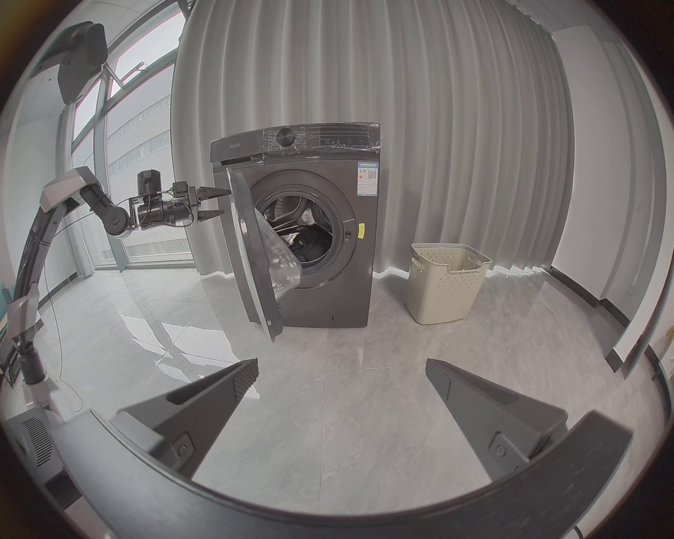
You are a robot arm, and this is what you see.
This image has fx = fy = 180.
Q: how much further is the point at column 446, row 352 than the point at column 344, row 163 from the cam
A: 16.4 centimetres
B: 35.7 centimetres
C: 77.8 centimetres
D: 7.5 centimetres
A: A
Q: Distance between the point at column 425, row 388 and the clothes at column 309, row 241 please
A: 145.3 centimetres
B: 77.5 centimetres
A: B
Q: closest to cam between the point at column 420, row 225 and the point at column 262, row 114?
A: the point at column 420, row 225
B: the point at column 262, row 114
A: B
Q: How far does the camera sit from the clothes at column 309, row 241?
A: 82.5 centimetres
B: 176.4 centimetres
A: A
